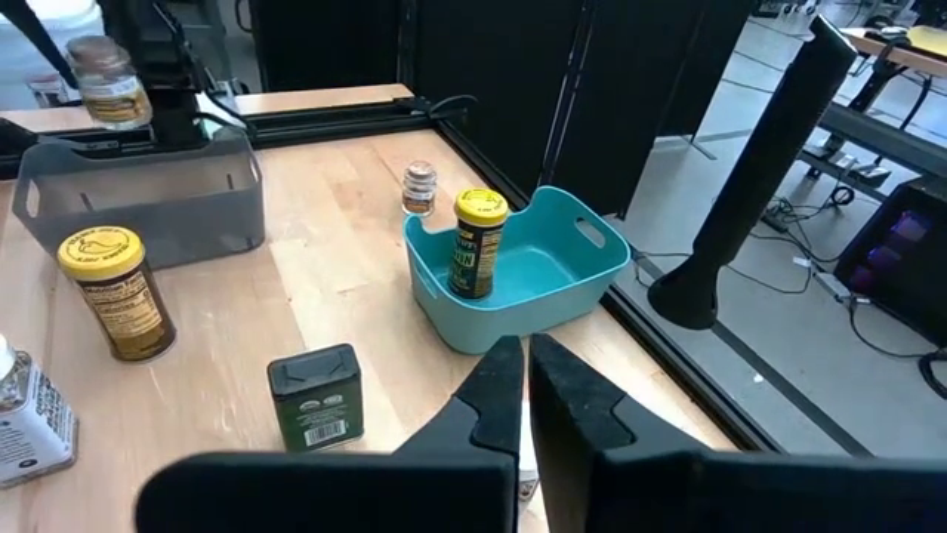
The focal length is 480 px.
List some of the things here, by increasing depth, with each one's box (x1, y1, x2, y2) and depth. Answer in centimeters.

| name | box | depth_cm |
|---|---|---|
| white bottle | [0, 335, 78, 489] | 29.3 |
| dark green box | [268, 343, 364, 452] | 31.4 |
| small glass spice jar | [58, 227, 176, 363] | 32.9 |
| brown bottle yellow lid | [58, 227, 145, 281] | 33.3 |
| brown bottle yellow lid | [454, 188, 509, 227] | 43.3 |
| gray plastic basket | [12, 129, 265, 269] | 45.2 |
| teal plastic basket | [404, 187, 630, 354] | 55.9 |
| small glass spice jar | [402, 160, 437, 216] | 57.2 |

